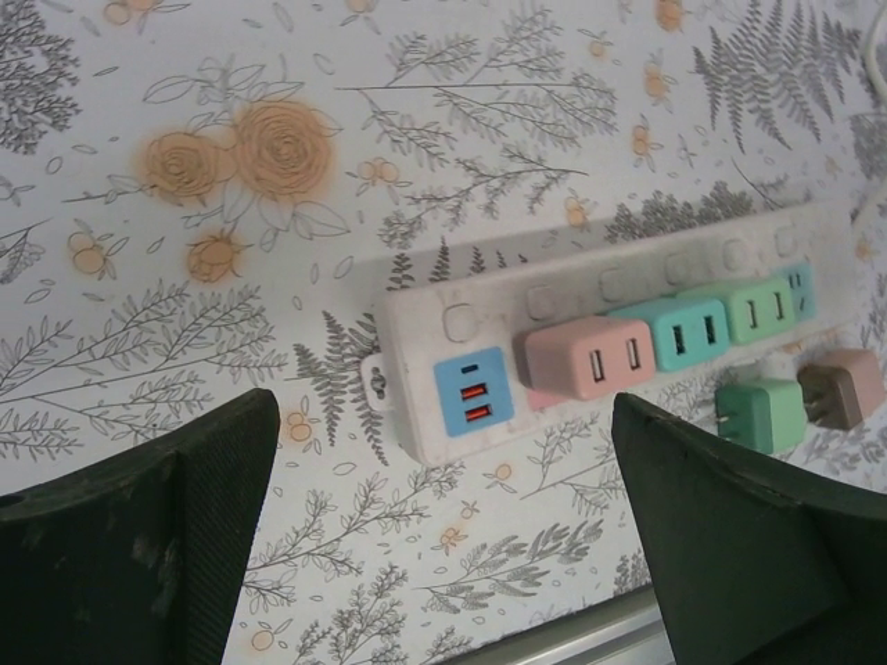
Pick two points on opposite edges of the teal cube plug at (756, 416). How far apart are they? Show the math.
Actual size ~ 5.2 cm
Edges: (718, 421), (804, 412)
Size in pixels = sqrt((804 - 718)**2 + (421 - 412)**2) = 86 px
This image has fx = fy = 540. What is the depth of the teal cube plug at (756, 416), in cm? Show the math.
Distance from the camera = focal length * actual size / size in pixels = 540 * 5.2 / 86 = 32.7 cm
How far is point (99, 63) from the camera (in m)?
0.211
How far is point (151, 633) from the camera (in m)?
0.087
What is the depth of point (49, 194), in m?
0.206
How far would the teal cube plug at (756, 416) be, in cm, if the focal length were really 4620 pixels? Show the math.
Distance from the camera = focal length * actual size / size in pixels = 4620 * 5.2 / 86 = 279.3 cm
